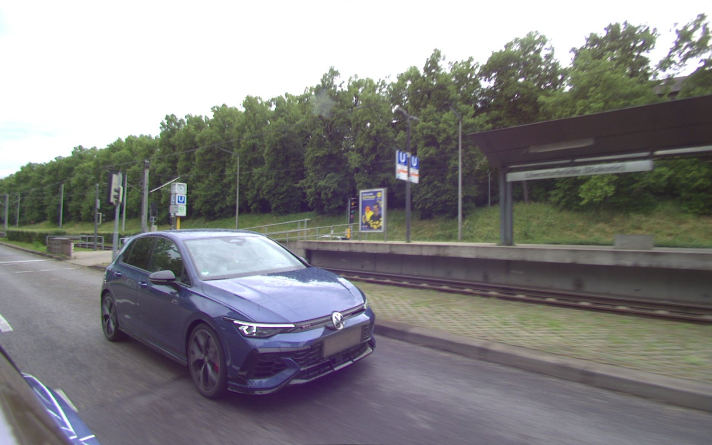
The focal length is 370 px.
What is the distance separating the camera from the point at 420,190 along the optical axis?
34.9 m

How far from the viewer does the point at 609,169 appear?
11109mm

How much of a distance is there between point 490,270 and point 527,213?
73.9 ft

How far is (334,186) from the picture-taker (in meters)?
40.2

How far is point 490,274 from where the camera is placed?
10.9 m

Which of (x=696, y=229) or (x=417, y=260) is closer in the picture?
(x=417, y=260)

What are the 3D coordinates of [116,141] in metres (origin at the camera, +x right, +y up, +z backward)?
(-48.65, 16.09, -77.03)

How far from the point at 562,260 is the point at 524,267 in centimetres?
131

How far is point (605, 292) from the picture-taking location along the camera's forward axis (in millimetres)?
9041

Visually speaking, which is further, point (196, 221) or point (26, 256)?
point (196, 221)

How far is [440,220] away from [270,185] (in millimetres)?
22752

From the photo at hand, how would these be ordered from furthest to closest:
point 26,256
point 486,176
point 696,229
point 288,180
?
point 288,180
point 486,176
point 696,229
point 26,256

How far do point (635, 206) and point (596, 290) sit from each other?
2339cm

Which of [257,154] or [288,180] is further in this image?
[257,154]

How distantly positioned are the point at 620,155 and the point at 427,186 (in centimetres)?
2337

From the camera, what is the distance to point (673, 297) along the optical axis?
818cm

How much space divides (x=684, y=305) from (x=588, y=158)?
4.80 meters

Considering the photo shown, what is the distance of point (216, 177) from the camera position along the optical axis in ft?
181

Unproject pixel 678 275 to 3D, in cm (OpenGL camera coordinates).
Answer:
(724, -117, -819)

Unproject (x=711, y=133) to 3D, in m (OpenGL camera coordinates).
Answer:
(8.71, 2.06, -8.93)

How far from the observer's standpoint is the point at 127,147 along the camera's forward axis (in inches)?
2872

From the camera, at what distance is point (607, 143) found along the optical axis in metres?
10.2

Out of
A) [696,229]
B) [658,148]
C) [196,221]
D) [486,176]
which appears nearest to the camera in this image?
[658,148]
